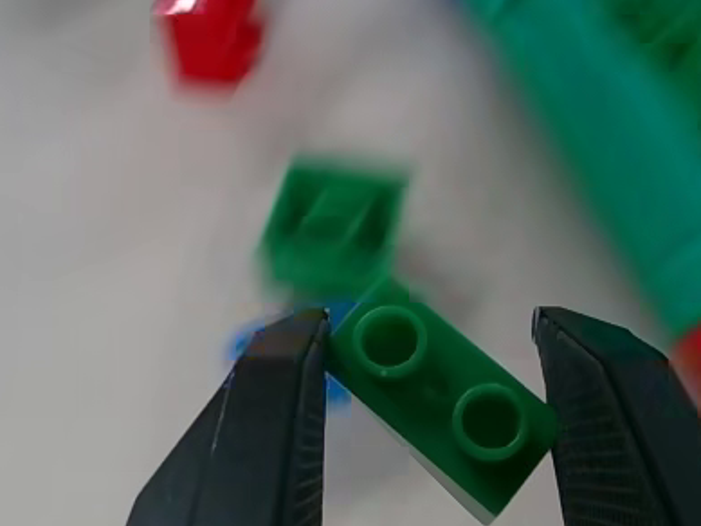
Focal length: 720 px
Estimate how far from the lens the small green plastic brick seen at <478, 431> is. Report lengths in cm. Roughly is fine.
9 centimeters
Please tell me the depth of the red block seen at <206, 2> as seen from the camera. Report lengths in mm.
208 millimeters
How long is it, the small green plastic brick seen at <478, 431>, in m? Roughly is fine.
0.03 meters
